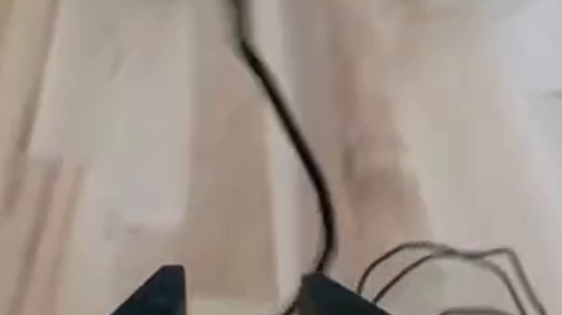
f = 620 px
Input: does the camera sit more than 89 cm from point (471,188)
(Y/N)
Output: N
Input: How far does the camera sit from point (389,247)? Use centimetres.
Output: 33.5 cm
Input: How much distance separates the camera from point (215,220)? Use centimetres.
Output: 31.6 cm
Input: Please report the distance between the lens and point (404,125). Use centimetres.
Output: 39.6 cm
